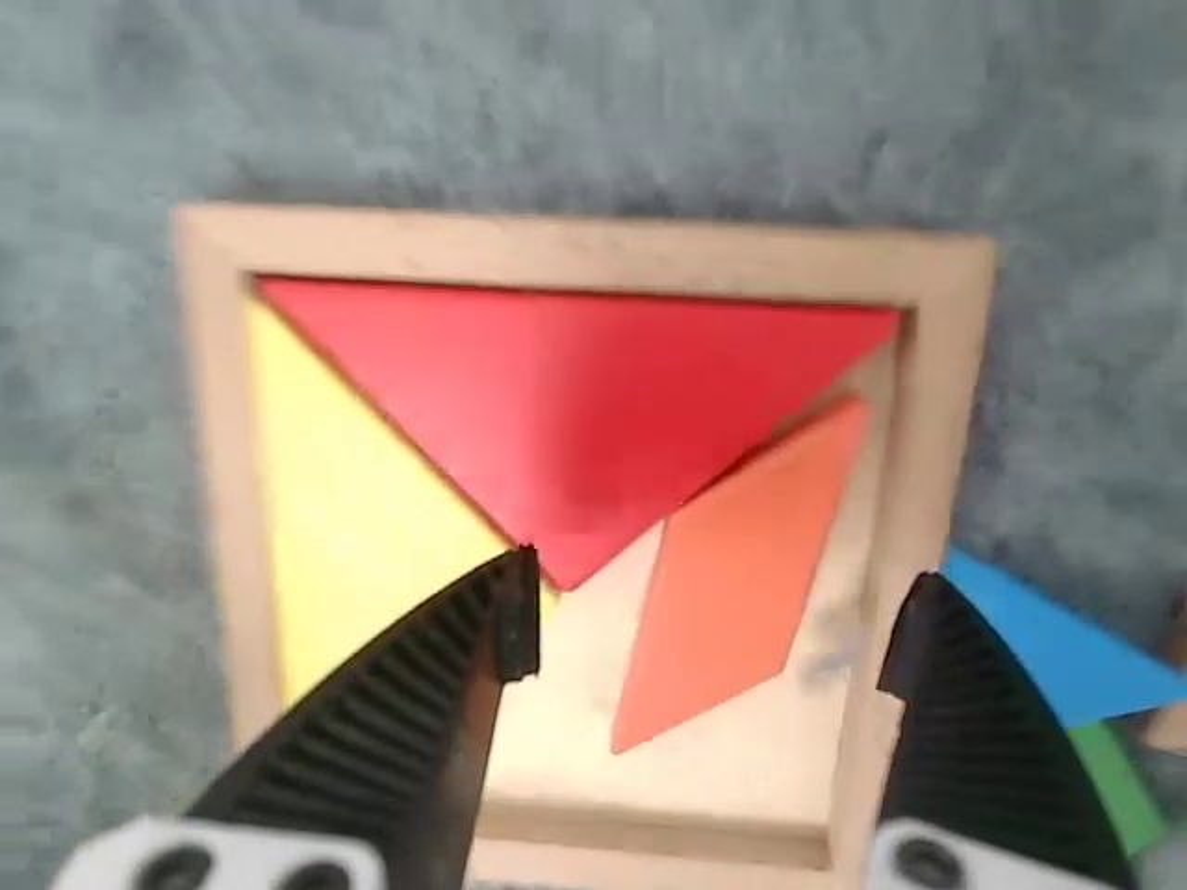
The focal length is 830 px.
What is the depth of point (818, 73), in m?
0.12
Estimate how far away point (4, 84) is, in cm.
13.3
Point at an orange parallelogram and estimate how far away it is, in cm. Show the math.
Location: (733, 577)
Edge pixels: (659, 551), (805, 601)
Apparent size = √((805 - 659)² + (601 - 551)²) = 154 px
Physical size ≈ 2.6 cm
Distance = focal length · physical size / apparent size = 830 · 2.6 / 154 = 14.0 cm
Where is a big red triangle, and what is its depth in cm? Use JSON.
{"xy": [577, 397], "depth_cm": 13.4}
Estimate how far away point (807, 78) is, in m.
0.12
